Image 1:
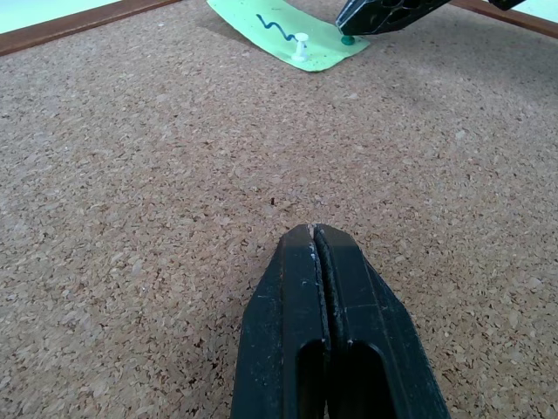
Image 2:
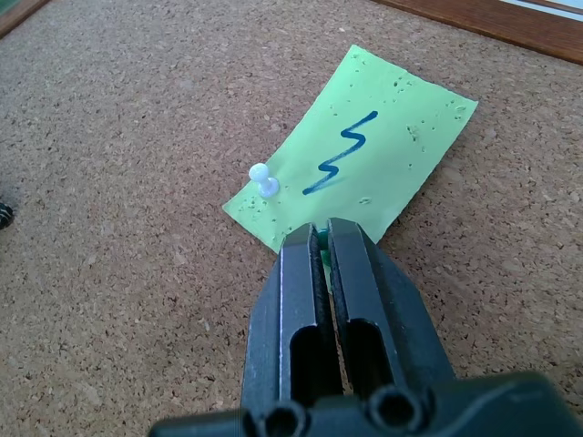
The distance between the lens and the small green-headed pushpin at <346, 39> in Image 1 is 19 centimeters.
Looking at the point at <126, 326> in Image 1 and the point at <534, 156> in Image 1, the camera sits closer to the point at <126, 326> in Image 1.
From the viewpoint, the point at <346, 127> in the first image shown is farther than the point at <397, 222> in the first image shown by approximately 3 centimeters.
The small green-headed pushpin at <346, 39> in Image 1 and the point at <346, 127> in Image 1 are 8 centimeters apart.
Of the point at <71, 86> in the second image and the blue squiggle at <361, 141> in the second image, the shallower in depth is the blue squiggle at <361, 141> in the second image.
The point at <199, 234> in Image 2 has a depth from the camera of 13 centimeters.
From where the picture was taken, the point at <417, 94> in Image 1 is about 17 centimeters away.
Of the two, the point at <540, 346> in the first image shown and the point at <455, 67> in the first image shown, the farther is the point at <455, 67> in the first image shown.
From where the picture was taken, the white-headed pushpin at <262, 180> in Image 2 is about 13 centimeters away.
